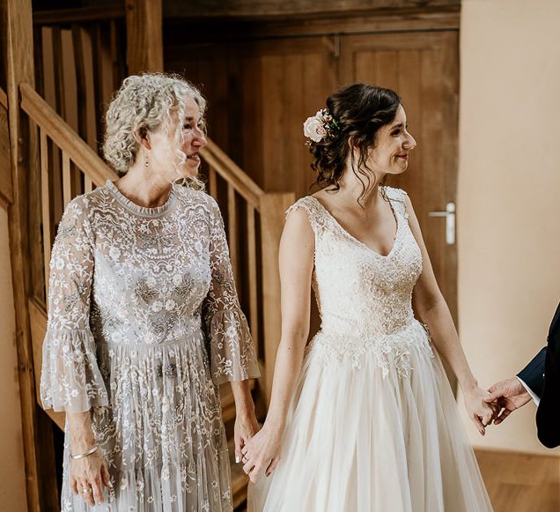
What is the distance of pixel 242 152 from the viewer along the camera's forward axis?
187 inches

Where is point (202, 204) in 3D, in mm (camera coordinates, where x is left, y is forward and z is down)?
(207, 2126, -139)

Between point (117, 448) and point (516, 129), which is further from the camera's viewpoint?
point (516, 129)

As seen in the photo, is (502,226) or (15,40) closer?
(15,40)

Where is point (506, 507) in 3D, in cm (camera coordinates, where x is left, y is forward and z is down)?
(-102, 355, 113)

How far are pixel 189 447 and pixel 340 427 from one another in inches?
15.6

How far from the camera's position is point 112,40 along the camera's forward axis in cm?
406

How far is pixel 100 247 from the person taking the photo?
75.1 inches

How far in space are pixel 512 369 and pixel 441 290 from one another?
0.58 meters

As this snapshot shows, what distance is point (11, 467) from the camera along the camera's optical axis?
3082mm

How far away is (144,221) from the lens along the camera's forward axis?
6.52 feet

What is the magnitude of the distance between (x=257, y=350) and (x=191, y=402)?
2.14 m

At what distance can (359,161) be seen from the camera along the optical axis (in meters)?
2.20

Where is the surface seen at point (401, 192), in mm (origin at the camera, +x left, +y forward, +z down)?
(-376, 2458, -197)

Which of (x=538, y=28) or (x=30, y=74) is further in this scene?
(x=538, y=28)

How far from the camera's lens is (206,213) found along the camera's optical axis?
2116mm

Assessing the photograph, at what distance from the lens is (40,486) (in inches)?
125

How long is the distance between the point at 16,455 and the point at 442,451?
5.77 feet

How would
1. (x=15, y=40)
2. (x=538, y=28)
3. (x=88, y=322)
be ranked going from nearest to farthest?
(x=88, y=322)
(x=15, y=40)
(x=538, y=28)

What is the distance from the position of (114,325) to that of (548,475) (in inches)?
111

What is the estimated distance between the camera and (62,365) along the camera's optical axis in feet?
6.15

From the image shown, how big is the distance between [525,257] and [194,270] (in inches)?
105

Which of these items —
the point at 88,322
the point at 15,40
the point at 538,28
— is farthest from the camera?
the point at 538,28
